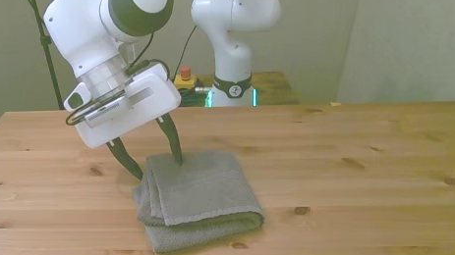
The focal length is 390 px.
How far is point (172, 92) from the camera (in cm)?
65.0
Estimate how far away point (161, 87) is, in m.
0.645
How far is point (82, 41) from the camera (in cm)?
61.9
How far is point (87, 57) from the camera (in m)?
0.629
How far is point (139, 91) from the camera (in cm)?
65.9
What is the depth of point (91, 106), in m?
0.674
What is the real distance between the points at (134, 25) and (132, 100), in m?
0.134
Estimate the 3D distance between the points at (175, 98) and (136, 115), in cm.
7.7
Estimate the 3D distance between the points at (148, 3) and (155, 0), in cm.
1.3
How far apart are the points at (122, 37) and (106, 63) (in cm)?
5.4
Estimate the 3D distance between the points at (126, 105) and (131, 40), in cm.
11.1
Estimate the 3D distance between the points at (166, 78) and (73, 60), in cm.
15.7
